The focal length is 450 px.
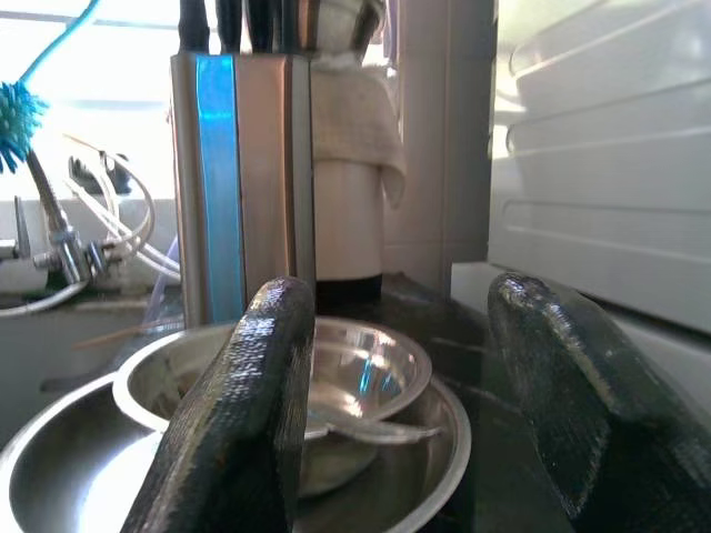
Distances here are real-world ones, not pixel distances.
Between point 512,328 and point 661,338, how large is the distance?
0.302 metres

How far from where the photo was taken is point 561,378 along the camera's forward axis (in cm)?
6.9

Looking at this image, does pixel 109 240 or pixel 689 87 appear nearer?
pixel 689 87

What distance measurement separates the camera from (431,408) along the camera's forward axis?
0.210 metres

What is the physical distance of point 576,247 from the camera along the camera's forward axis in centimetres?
40.9

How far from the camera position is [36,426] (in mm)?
198

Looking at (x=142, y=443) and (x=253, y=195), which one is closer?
(x=142, y=443)

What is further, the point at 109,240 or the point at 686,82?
the point at 109,240

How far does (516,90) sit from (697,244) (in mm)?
269

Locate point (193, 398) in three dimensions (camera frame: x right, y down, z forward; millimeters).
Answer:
(-23, 19, 61)

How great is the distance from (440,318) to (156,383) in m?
0.312

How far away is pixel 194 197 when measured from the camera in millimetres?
337

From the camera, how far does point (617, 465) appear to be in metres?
0.059

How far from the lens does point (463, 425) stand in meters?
0.200

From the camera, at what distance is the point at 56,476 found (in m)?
0.186

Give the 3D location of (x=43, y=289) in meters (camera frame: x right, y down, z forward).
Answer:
(-0.399, 0.034, 0.559)

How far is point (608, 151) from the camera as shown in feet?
1.208

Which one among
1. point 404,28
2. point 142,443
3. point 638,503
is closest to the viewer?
point 638,503

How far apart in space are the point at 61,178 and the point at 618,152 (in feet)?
1.861

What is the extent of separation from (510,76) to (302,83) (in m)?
0.275

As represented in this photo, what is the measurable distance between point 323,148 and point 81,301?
0.364 m

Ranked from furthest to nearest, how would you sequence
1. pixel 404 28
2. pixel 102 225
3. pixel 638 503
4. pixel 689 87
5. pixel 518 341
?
pixel 404 28 → pixel 102 225 → pixel 689 87 → pixel 518 341 → pixel 638 503

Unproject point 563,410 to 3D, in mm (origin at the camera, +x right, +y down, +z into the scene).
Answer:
(32, 23, 69)
